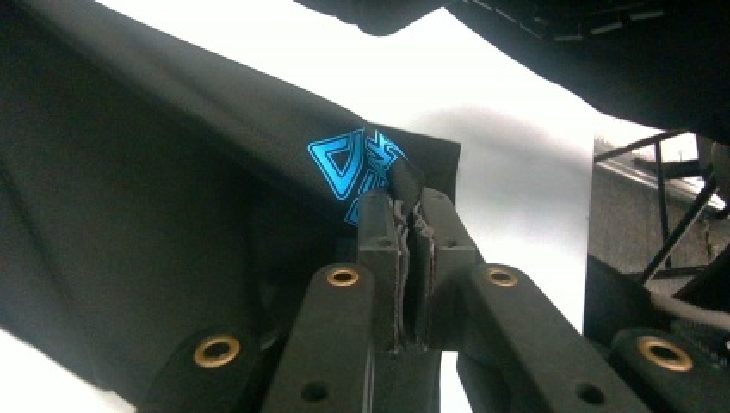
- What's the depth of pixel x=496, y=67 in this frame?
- 331mm
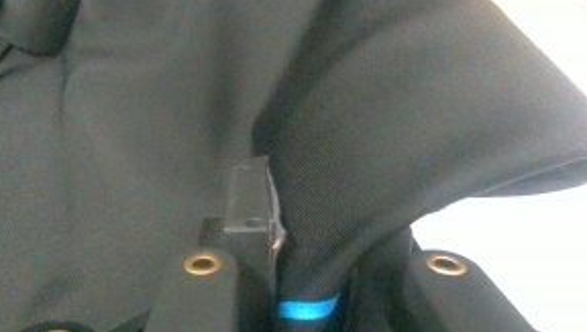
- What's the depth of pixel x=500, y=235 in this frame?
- 261mm
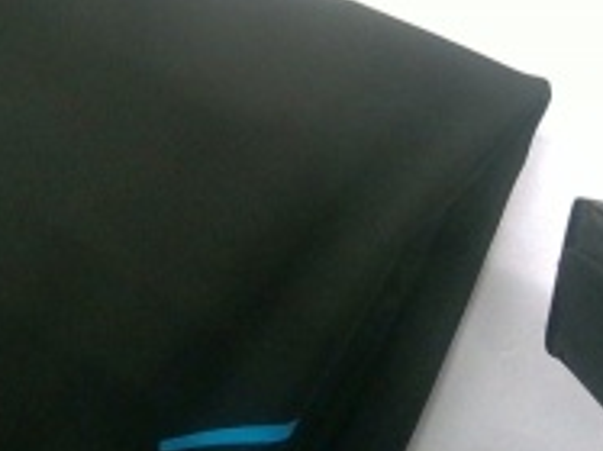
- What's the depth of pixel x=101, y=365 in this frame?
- 111mm
